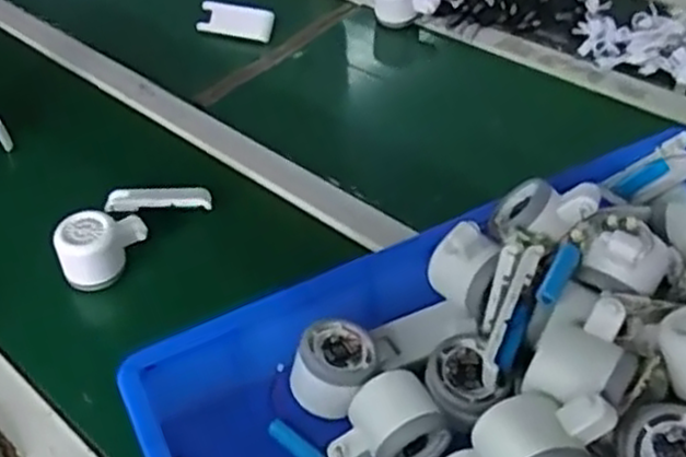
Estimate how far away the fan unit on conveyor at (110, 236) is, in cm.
76.3
